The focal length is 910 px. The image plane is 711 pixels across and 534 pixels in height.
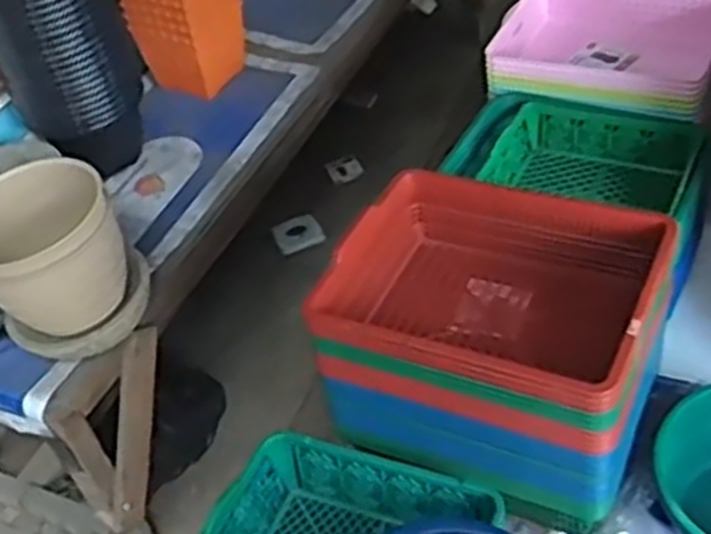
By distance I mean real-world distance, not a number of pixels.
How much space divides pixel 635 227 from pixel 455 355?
1.011 ft

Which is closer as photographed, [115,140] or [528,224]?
[528,224]

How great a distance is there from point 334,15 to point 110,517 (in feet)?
4.048

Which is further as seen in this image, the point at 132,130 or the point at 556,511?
the point at 132,130

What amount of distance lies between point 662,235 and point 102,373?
0.914m

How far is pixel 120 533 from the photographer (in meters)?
1.597

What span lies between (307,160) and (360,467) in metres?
1.424

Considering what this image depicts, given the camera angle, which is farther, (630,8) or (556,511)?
(630,8)

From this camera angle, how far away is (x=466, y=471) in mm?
1152

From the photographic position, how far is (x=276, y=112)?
190.1 centimetres

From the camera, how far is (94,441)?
1535 millimetres

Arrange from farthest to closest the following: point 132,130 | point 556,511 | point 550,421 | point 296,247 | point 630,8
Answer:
point 296,247 → point 132,130 → point 630,8 → point 556,511 → point 550,421

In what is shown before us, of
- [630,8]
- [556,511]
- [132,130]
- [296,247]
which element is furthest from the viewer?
[296,247]

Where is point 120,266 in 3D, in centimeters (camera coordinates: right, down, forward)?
(-37.4, 0.0, 147.9)

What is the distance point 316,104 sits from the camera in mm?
1952

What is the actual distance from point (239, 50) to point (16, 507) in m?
1.005

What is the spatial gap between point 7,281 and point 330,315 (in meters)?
0.579

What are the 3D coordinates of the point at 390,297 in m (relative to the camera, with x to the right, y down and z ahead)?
(0.044, 0.038, 1.150)

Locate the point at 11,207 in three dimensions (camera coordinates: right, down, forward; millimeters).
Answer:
(-506, -87, 1378)

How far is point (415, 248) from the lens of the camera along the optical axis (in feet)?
4.200

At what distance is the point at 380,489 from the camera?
1.143 meters

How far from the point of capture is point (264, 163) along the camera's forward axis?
180.4 centimetres

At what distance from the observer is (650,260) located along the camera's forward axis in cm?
113.2
